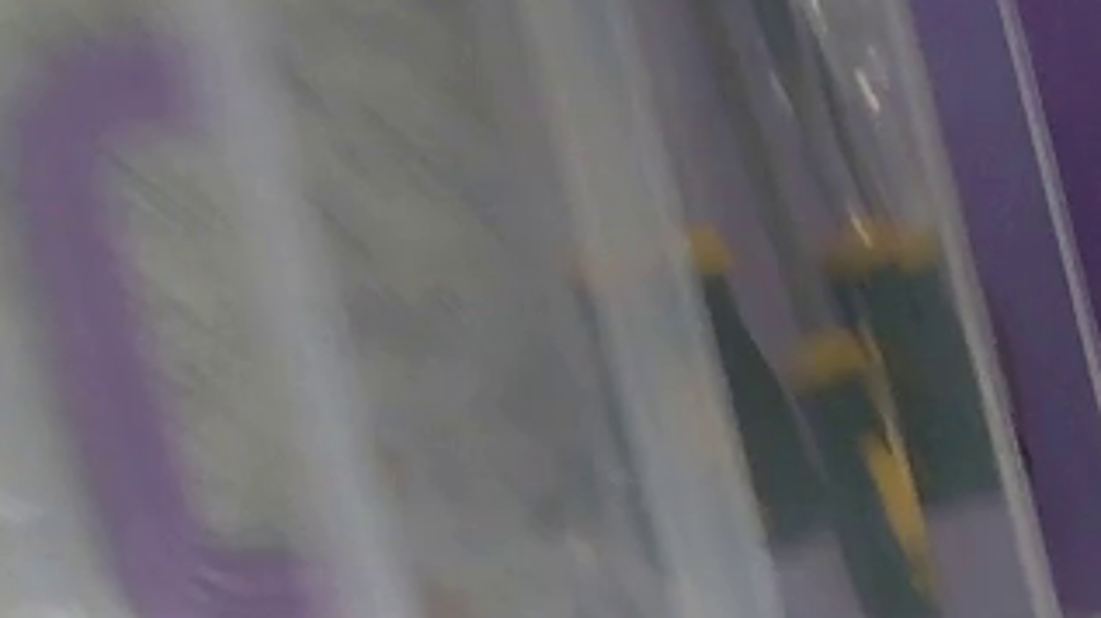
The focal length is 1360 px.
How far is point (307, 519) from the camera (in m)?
0.29
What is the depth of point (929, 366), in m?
0.28
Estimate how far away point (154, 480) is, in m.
0.28
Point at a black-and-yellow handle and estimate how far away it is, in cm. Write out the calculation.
Pixel: (887, 269)
Endpoints: (870, 224), (957, 502)
Apparent span = sqrt((957 - 870)**2 + (502 - 224)**2) = 291 px
True span ~ 6.0 cm
Distance from the camera = focal length * true span / apparent span = 1360 * 6.0 / 291 = 28.0 cm
